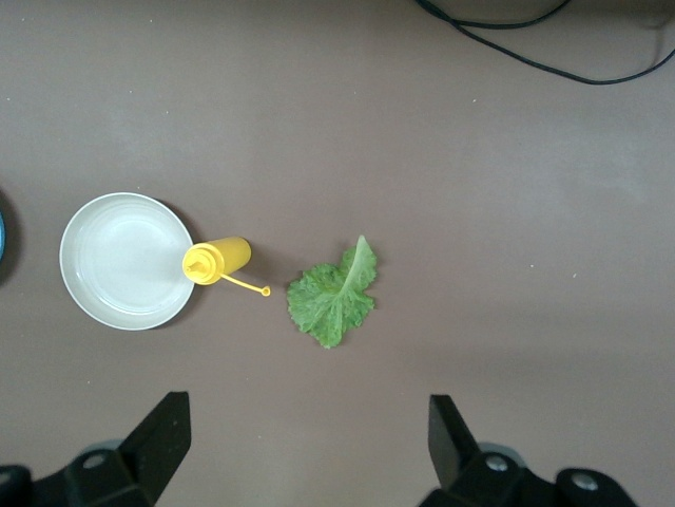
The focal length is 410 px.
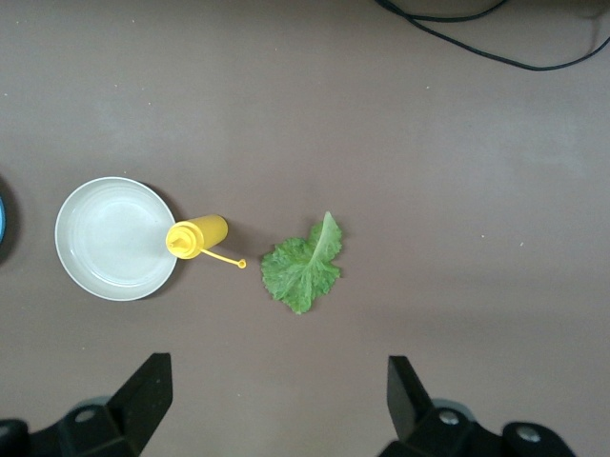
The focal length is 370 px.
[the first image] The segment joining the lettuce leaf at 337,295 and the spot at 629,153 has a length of 46.1 centimeters.
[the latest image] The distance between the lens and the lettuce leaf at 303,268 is 58.7 centimeters.
